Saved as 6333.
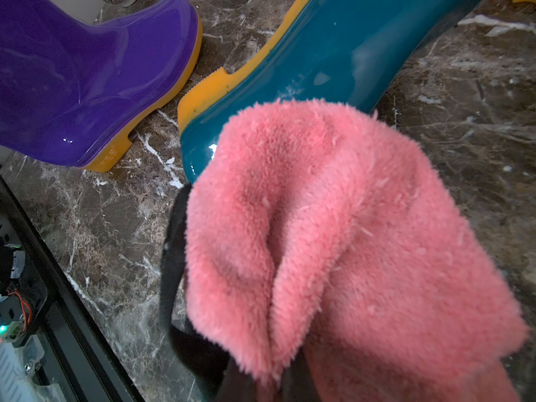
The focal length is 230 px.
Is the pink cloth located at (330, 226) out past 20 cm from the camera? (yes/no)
no
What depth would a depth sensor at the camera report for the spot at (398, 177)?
approximately 7.6 cm
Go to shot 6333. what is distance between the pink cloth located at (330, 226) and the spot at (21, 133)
approximately 31.9 cm
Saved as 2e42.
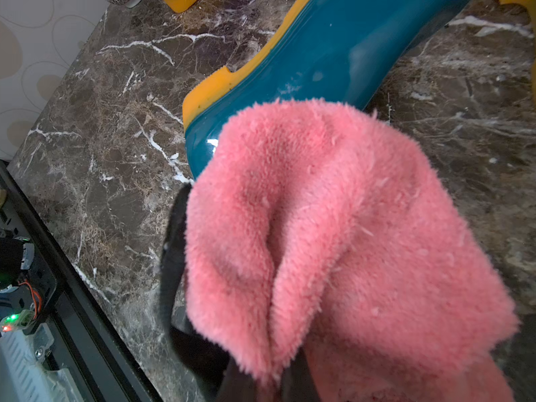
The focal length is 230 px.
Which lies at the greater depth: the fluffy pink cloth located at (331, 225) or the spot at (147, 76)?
the spot at (147, 76)
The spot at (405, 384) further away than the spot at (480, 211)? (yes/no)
no
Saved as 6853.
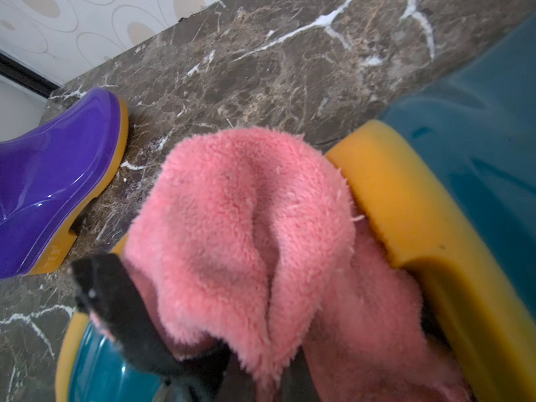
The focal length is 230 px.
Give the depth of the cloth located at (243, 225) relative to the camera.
approximately 7.4 cm
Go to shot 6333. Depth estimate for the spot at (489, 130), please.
approximately 15.6 cm
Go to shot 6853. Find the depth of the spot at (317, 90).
approximately 18.8 cm
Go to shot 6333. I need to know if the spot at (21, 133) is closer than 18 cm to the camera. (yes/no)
no
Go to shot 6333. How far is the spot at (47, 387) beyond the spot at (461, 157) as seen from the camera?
approximately 7.9 cm
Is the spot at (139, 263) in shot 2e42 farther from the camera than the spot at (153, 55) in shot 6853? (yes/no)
no
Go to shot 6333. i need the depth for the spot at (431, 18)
approximately 12.6 cm
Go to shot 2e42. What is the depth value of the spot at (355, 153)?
approximately 7.8 cm
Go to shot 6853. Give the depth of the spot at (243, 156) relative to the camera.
approximately 7.8 cm
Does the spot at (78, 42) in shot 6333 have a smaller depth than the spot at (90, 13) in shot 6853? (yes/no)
yes
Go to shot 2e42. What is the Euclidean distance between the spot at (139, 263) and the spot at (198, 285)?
approximately 22.1 cm
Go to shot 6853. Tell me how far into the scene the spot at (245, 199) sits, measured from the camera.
approximately 7.6 cm
